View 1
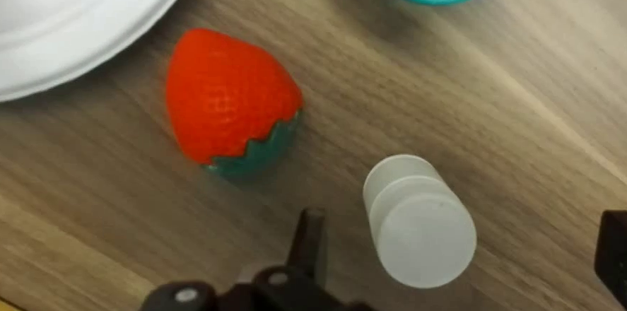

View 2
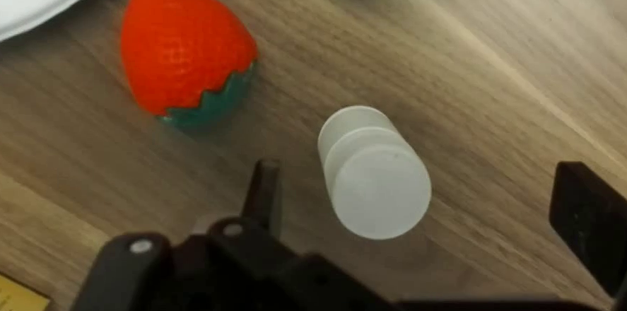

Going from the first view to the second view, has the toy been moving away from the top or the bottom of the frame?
the bottom
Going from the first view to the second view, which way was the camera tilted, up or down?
down
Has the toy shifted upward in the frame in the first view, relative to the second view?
no
